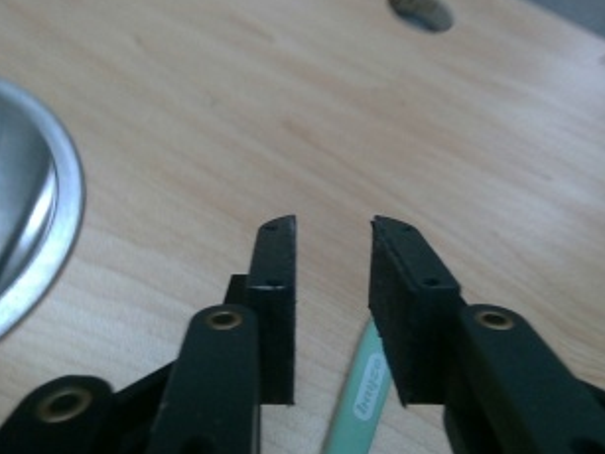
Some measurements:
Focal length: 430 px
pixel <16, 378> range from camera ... 0.135 m
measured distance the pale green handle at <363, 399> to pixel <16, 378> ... 0.114 m
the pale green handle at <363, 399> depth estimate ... 0.150 m
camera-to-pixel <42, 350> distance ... 0.141 m
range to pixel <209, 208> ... 0.181 m
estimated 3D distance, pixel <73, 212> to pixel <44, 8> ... 0.128 m
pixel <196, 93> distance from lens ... 0.212 m
